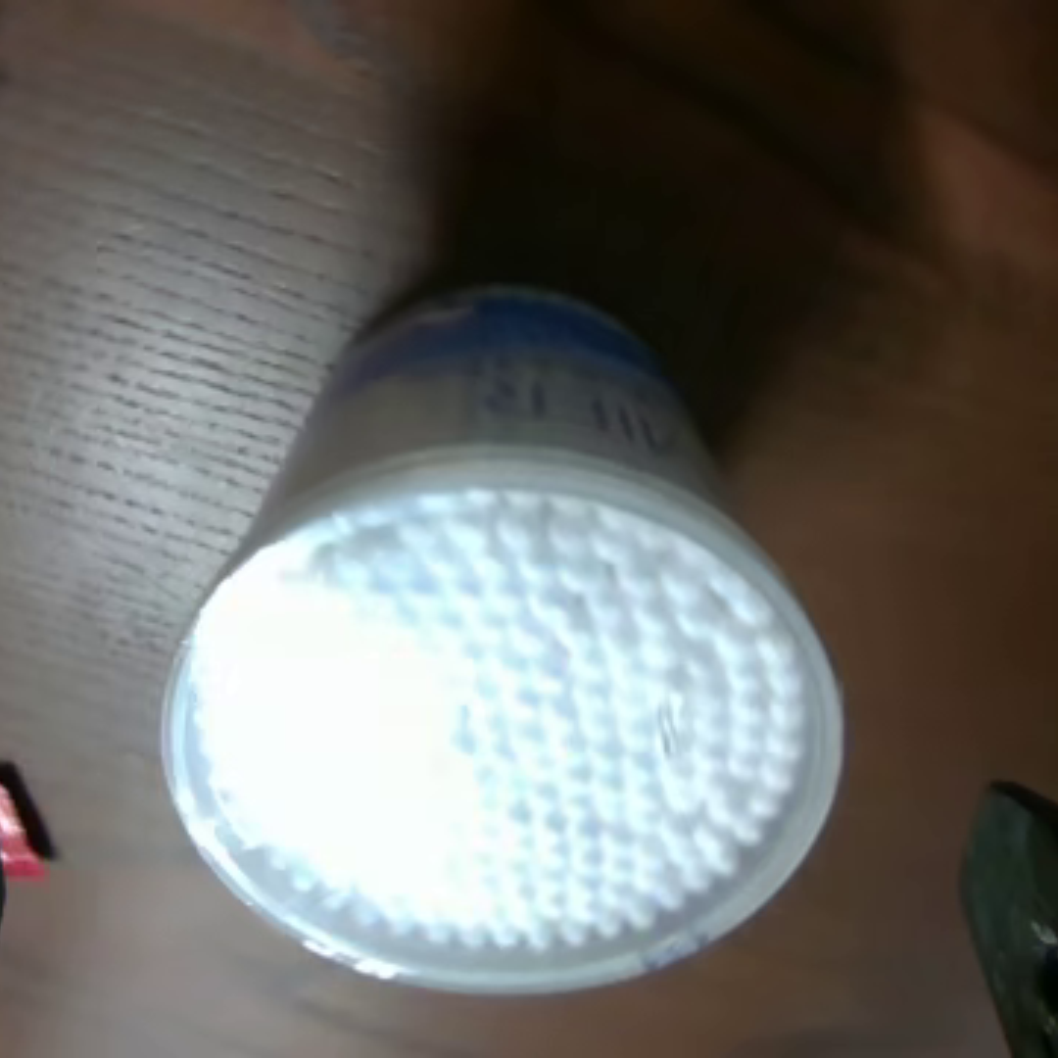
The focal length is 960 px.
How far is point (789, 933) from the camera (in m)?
0.245
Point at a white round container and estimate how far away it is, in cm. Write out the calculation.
Location: (504, 803)
Edge pixels: (195, 842), (732, 525)
Apparent size = sqrt((732 - 195)^2 + (842 - 525)^2) = 624 px
Actual size ≈ 7.6 cm
Depth = focal length * actual size / apparent size = 960 * 7.6 / 624 = 11.7 cm
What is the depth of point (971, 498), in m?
0.183
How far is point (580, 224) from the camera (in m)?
0.162
